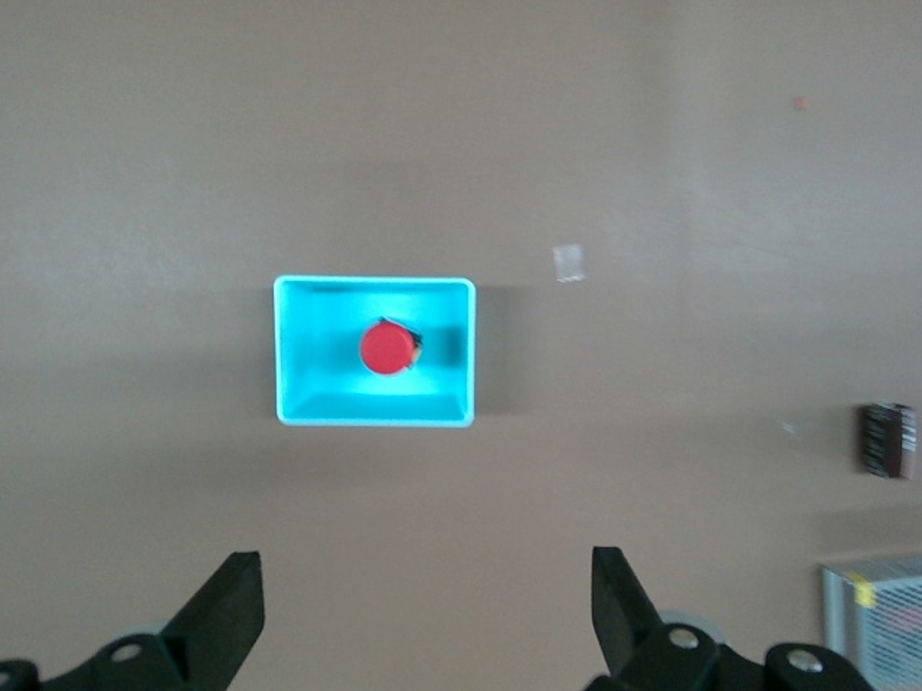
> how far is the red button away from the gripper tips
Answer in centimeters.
24.6 cm
